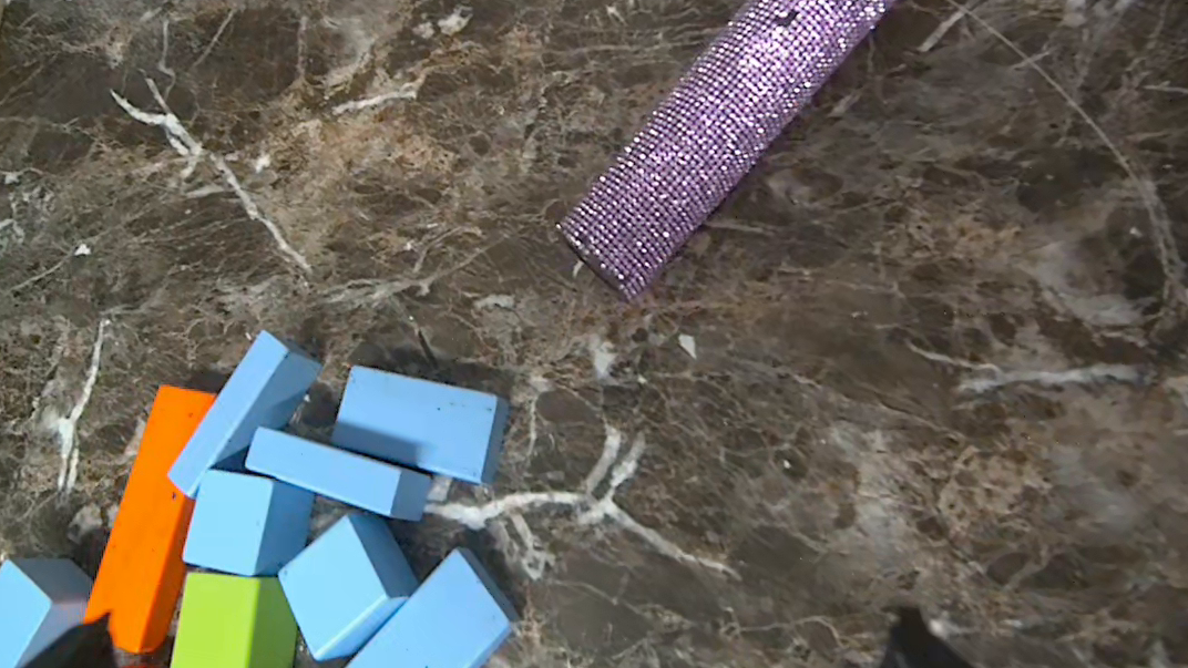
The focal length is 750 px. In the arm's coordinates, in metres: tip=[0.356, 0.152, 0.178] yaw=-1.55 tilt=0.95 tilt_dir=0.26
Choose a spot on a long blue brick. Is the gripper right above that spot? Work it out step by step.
Long blue brick: pixel (365, 483)
Where the gripper would land: (660, 627)
Offset right in the image ~ -0.092 m
Offset up in the image ~ 0.041 m
Image right, in the arm's axes = (cos(yaw), sin(yaw)) = (cos(-1.55), sin(-1.55)) = (0.021, -1.000)
Image up, in the arm's axes = (-sin(yaw), cos(yaw)) = (1.000, 0.021)
Move = offset right * image right + offset up * image up = -0.092 * (0.021, -1.000) + 0.041 * (1.000, 0.021) = (0.039, 0.093) m
Target = tip + move = (0.356, 0.152) + (0.039, 0.093) = (0.395, 0.245) m
Length of the move = sqrt(0.039**2 + 0.093**2) = 0.101 m
Lined up (within 0.02 m)? 0.101 >= 0.02, so no
